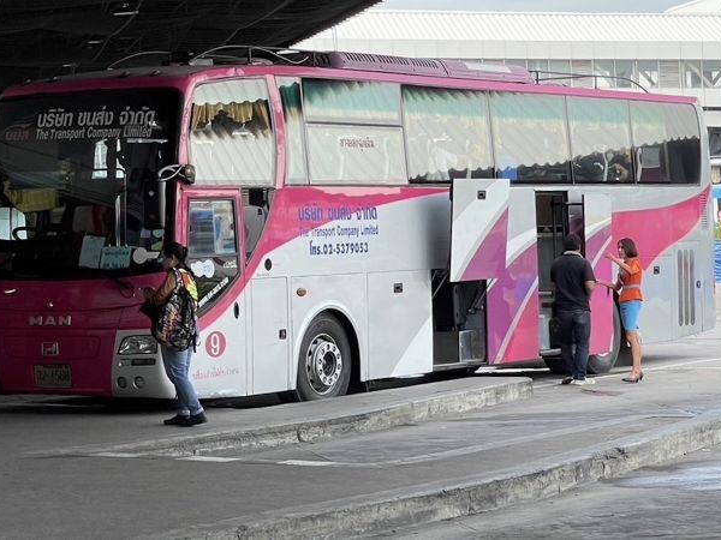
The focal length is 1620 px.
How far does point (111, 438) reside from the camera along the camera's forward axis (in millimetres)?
13480

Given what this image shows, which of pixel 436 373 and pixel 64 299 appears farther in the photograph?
pixel 436 373

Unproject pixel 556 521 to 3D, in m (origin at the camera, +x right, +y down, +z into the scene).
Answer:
(1.21, 1.55, 9.97)

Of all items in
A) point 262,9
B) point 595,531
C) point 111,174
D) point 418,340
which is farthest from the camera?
point 262,9

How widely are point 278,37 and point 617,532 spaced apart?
26927 millimetres

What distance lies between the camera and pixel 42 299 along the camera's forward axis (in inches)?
604

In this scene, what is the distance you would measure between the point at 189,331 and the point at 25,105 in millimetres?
3430

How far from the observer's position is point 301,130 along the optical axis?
54.5ft

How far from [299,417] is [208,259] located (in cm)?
192

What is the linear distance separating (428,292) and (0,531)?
32.5 ft

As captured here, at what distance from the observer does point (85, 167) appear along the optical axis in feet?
50.2

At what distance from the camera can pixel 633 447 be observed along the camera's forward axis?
12380 mm

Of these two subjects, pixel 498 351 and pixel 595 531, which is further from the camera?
pixel 498 351

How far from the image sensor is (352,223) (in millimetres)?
17234

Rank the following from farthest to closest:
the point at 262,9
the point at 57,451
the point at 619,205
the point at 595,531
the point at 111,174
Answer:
the point at 262,9 > the point at 619,205 > the point at 111,174 > the point at 57,451 > the point at 595,531

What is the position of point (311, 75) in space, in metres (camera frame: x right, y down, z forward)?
(-0.51, -2.04, 16.89)

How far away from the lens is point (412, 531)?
9775 mm

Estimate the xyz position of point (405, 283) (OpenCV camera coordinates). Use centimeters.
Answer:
(50, 15, 1803)

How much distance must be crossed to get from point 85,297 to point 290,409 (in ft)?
7.19

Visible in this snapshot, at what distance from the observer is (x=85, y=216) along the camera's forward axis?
49.9 feet

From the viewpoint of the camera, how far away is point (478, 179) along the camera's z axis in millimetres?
18477

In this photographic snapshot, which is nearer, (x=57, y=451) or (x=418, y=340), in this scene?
(x=57, y=451)

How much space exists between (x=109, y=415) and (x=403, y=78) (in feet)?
17.1
